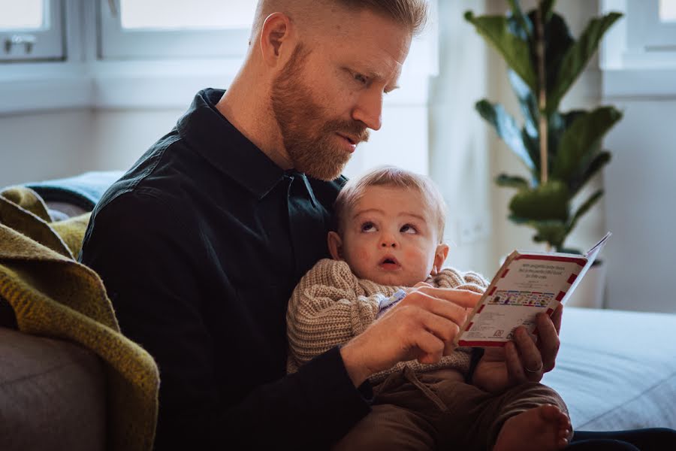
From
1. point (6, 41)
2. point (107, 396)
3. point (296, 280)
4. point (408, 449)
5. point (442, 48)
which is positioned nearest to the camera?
point (107, 396)

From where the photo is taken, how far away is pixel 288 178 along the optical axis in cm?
159

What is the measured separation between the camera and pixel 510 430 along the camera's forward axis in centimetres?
122

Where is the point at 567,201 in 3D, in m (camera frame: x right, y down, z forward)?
(0.90, -0.09, 3.32)

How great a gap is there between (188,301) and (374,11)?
0.63 meters

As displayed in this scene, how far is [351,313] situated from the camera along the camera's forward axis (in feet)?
4.75

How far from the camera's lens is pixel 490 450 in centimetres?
129

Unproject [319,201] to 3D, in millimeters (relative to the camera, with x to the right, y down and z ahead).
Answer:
(-39, -52, 1809)

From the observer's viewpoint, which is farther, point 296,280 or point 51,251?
point 296,280

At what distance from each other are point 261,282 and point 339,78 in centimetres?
40

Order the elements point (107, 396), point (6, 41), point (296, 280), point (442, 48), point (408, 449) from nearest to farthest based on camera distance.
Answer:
1. point (107, 396)
2. point (408, 449)
3. point (296, 280)
4. point (6, 41)
5. point (442, 48)

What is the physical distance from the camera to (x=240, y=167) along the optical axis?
57.9 inches

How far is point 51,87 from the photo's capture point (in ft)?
9.93

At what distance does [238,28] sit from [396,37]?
78.2 inches

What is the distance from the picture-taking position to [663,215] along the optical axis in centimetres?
356

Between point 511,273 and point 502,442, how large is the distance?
0.26m

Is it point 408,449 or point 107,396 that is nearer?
point 107,396

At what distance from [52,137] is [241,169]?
187cm

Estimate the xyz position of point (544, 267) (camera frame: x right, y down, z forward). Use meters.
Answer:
(0.29, 0.06, 1.20)

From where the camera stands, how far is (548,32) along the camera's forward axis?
3375 millimetres

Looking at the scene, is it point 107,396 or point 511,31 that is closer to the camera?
point 107,396

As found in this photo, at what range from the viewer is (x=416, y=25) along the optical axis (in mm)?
1599

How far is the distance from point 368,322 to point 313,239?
0.27 metres
